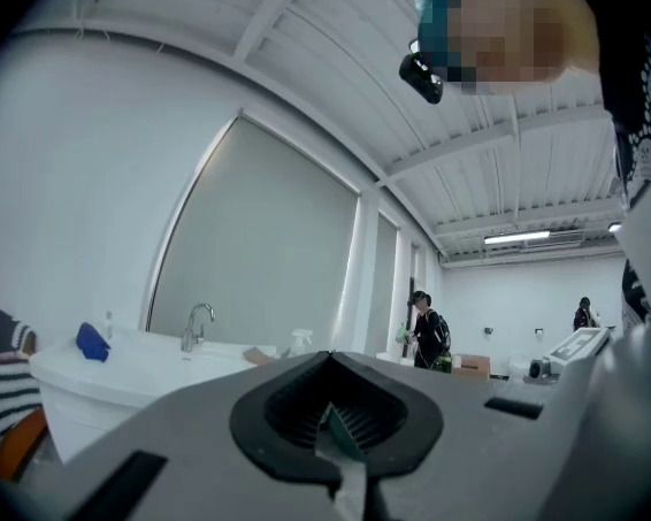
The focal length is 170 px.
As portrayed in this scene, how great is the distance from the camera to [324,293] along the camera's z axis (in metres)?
1.63

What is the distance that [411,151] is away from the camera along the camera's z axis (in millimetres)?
1777

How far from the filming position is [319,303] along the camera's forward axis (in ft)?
5.16

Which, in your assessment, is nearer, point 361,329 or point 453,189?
point 361,329

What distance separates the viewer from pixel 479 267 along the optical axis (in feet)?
10.69

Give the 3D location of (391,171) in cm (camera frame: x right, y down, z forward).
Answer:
(82.8, -112.7, 198.6)

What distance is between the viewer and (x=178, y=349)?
0.64m

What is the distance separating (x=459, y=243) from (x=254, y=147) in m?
4.29

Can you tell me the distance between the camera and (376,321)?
214.9cm

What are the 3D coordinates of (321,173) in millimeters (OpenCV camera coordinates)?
(-45, -955, 1787)

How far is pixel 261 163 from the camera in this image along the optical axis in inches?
52.00

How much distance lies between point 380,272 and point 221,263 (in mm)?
1928

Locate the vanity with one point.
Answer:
[136, 364]

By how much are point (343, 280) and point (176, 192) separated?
1.59 meters

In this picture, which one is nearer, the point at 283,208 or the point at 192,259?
the point at 192,259

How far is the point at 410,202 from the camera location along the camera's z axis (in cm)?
237.5

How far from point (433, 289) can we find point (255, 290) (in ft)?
11.40
